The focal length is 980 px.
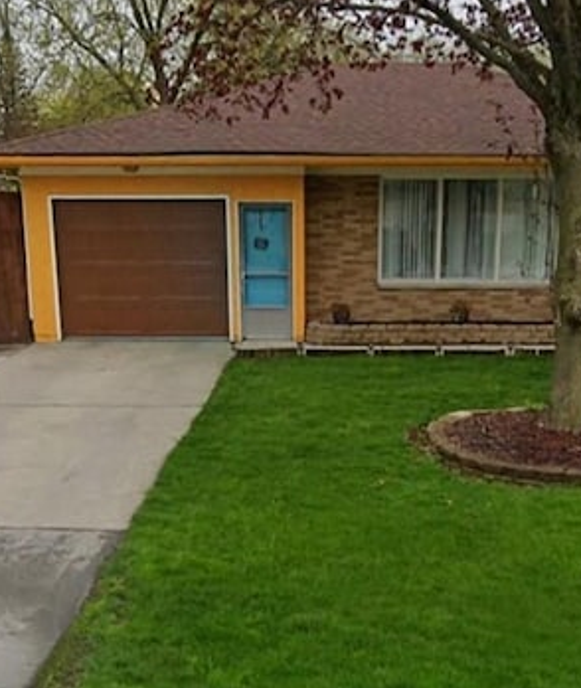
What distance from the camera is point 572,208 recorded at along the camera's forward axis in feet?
24.9

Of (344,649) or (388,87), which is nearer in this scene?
(344,649)

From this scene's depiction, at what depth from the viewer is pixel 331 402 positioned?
373 inches

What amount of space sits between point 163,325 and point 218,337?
2.48ft

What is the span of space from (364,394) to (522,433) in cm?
240

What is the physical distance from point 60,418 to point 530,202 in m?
7.03

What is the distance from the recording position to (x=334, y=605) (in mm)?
4633

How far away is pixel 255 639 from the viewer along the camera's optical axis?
4.27 meters

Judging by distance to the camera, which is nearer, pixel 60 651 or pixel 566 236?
pixel 60 651

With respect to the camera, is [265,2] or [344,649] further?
[265,2]

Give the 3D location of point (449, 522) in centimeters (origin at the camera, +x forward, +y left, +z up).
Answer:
(589, -98, -110)

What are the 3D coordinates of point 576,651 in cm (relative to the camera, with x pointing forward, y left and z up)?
(408, -124, -133)

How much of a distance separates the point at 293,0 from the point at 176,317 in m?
6.51

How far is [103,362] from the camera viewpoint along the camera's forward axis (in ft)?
38.5

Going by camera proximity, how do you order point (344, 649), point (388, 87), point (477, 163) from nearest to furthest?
point (344, 649) < point (477, 163) < point (388, 87)

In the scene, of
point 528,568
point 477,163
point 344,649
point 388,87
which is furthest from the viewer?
point 388,87

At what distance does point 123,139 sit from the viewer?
42.6 feet

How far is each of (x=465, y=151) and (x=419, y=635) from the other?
8.82 metres

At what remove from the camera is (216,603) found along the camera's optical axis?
468 centimetres

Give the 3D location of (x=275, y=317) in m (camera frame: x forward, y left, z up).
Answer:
(13.08, 0.19, 0.33)

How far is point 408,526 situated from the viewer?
581 cm

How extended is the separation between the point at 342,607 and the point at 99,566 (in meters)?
1.49

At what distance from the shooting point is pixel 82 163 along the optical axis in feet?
41.1
